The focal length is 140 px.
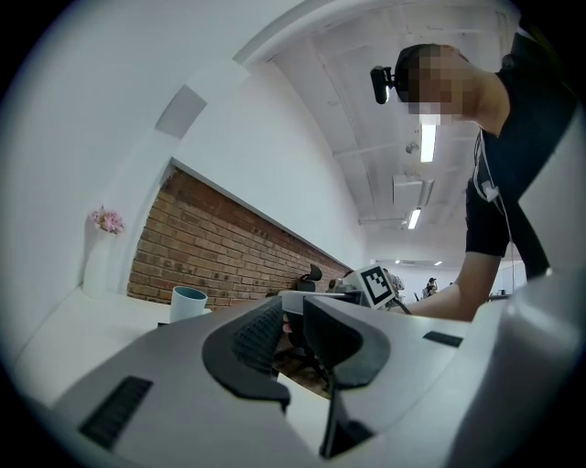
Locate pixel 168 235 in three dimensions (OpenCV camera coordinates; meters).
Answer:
(-0.669, 0.016, 0.592)

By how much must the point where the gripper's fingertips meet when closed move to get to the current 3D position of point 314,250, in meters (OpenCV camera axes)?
(0.281, 0.197, 1.719)

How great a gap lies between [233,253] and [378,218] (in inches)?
149.99

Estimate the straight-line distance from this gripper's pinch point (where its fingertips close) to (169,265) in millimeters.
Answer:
841

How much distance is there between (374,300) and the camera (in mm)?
161

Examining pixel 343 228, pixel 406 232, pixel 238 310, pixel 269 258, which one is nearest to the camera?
pixel 238 310

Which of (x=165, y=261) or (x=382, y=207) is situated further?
(x=382, y=207)

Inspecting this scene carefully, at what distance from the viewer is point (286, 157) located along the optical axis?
1.150m

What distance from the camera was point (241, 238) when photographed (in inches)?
37.83

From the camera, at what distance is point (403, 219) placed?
2.873 m

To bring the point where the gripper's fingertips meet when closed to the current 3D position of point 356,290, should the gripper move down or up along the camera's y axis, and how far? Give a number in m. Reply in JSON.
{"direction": "down", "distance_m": 0.027}

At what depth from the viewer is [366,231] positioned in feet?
14.933

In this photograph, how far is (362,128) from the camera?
1.649m

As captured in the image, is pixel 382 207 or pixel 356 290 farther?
pixel 382 207

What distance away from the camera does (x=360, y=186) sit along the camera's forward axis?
2.664m

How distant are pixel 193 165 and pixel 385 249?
505.6cm

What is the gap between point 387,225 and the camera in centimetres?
416.7

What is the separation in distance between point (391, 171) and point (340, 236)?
65.29 inches

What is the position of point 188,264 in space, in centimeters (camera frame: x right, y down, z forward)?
(-60.1, 18.6, 67.2)

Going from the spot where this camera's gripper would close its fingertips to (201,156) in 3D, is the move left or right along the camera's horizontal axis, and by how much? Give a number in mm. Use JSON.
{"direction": "left", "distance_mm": 485}

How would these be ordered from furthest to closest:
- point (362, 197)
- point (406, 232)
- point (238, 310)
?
point (406, 232)
point (362, 197)
point (238, 310)

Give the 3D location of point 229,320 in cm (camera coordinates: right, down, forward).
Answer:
(-3.8, 5.3, 7.0)

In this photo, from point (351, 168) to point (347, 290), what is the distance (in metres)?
2.659

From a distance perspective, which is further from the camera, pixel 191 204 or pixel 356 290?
pixel 191 204

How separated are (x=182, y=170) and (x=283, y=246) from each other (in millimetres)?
1008

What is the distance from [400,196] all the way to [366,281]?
277.4cm

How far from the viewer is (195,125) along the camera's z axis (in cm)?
49.1
